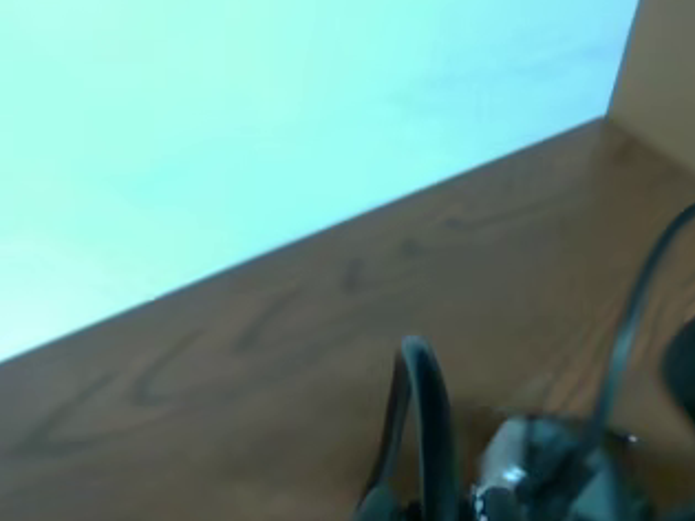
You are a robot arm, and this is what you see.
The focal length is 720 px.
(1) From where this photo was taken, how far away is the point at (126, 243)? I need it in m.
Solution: ~0.701m.
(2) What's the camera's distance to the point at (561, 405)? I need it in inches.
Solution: ~26.5in.
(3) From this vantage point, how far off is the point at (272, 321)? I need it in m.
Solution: ~0.741m.
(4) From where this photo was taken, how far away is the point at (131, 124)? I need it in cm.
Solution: ~63.3cm.
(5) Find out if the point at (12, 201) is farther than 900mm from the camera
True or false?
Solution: False.
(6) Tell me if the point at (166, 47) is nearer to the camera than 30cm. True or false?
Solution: False.
